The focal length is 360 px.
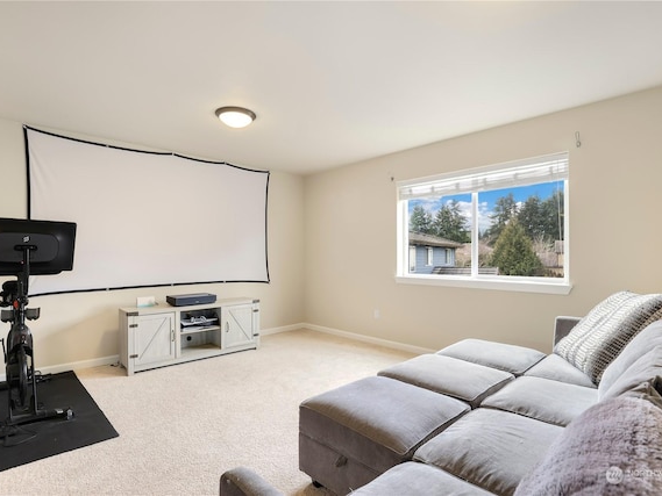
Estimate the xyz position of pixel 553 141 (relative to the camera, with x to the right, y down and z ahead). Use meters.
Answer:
(1.96, -0.95, 3.29)

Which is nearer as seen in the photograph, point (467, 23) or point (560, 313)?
point (467, 23)

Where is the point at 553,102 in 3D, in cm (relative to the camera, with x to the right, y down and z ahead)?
(182, -119, 305)

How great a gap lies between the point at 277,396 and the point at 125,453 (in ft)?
3.85

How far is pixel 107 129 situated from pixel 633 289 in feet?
15.9

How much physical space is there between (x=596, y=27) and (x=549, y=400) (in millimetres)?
2002

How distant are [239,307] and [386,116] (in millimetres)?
2689

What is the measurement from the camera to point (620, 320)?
2031mm

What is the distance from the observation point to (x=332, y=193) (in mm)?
5280

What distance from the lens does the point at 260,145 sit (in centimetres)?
415

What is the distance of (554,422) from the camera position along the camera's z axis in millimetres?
1554

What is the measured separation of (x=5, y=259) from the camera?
2426mm

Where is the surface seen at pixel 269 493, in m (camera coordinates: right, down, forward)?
(-0.18, 0.70, 1.03)

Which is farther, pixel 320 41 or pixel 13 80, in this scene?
pixel 13 80

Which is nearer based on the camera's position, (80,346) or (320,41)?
(320,41)

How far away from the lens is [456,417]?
1679 millimetres

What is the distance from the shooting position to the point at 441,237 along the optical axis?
14.1ft

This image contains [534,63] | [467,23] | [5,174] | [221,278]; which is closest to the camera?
[467,23]

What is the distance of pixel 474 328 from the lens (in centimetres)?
382

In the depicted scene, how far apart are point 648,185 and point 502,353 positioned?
5.78 ft

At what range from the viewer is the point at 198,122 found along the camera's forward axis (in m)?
3.39

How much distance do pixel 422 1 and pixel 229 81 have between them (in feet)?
4.65

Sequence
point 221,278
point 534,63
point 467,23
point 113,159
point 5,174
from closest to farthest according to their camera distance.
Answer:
point 467,23 → point 534,63 → point 5,174 → point 113,159 → point 221,278
